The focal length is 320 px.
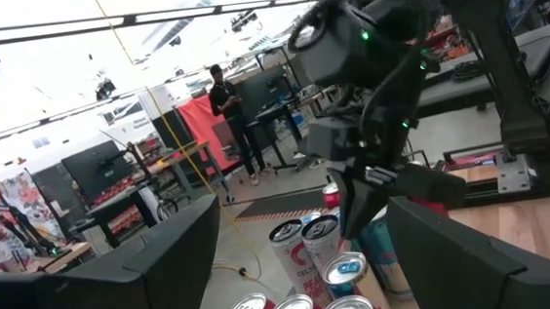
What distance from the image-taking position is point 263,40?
5539 mm

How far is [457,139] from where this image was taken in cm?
287.8

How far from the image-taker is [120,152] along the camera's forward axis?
129.66 inches

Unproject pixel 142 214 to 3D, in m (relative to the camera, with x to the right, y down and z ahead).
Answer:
(-1.433, 0.655, 3.412)

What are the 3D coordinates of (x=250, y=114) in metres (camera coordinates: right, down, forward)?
(-0.370, -0.595, 4.701)

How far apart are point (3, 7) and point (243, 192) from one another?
3.375m

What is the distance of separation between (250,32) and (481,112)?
12.441 ft

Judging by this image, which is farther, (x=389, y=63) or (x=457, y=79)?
(x=457, y=79)

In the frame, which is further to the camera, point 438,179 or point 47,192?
point 47,192

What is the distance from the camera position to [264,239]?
9.842 feet

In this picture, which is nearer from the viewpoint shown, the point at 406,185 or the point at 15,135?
the point at 406,185

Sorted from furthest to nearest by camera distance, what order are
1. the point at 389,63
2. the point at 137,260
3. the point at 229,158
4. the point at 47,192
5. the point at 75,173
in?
the point at 229,158, the point at 47,192, the point at 75,173, the point at 389,63, the point at 137,260

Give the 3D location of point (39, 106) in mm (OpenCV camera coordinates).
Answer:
(-3115, -633, 4131)

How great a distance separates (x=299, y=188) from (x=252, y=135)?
1.432 meters

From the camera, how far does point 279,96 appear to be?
470.2 cm

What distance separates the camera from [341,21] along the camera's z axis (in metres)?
0.272

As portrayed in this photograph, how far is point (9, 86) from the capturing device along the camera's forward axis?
3805mm

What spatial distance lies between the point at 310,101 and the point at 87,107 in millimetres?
3265

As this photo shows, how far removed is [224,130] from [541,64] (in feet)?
15.518

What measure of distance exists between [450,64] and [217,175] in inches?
164.59

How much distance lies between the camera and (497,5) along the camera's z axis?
1.511 feet

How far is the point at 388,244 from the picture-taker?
0.422 meters

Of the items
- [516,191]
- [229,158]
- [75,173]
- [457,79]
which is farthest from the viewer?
[229,158]
